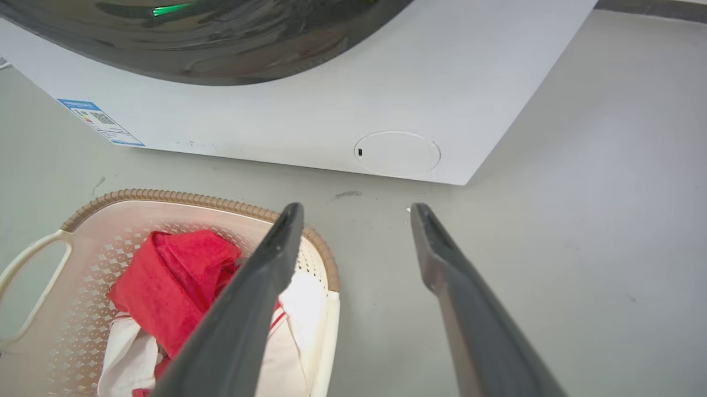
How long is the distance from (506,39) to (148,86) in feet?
1.260

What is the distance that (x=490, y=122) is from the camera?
0.284 m

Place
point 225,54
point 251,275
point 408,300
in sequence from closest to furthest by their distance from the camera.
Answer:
point 251,275 → point 225,54 → point 408,300

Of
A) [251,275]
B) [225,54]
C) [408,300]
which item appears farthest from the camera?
[408,300]

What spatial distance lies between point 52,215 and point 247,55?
525mm

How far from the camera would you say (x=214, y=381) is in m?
0.060

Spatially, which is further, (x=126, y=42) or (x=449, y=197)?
(x=449, y=197)

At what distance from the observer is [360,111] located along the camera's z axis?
0.301 metres

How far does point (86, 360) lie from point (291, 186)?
1.080 feet

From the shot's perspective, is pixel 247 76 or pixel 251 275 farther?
pixel 247 76

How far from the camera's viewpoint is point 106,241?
310 mm

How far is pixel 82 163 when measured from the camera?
50.9 centimetres

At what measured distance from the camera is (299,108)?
0.315 metres

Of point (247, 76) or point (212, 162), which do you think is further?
point (212, 162)

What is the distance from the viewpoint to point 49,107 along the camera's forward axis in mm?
590

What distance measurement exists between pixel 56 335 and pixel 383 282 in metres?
0.373

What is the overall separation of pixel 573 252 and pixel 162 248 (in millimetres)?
533

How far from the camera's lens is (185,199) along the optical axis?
0.913 ft

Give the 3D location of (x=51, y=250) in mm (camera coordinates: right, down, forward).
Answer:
(-483, 86, 419)

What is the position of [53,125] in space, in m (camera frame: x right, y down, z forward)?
(-0.645, -0.156, 0.563)

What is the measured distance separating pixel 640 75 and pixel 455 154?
20.98 inches

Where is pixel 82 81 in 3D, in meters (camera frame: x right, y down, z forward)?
(-0.343, -0.149, 0.334)

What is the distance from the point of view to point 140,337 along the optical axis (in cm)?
28.2
